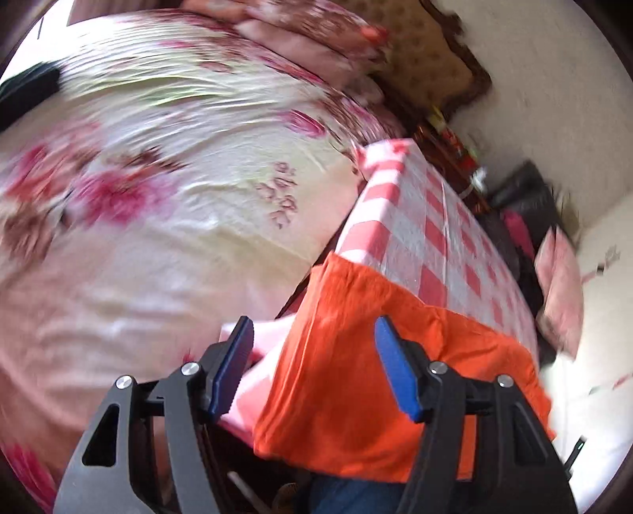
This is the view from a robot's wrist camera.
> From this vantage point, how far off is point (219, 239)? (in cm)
28.9 cm.
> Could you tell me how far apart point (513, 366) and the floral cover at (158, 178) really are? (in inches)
20.8 in.
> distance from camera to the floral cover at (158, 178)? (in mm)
268 mm.
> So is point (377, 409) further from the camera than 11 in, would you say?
No.
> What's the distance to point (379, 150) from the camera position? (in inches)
21.5 in.
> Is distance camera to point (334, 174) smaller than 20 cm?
No.
